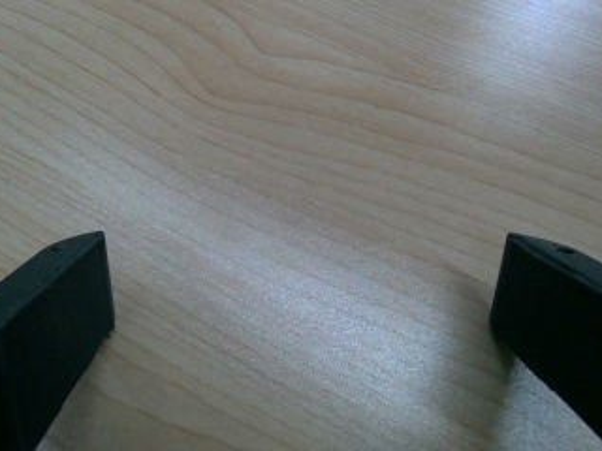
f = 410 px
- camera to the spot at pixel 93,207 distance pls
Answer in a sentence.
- That's 0.109 meters.
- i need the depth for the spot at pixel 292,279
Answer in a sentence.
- Its depth is about 0.105 meters.
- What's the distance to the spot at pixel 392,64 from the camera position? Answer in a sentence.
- The depth is 0.141 meters.
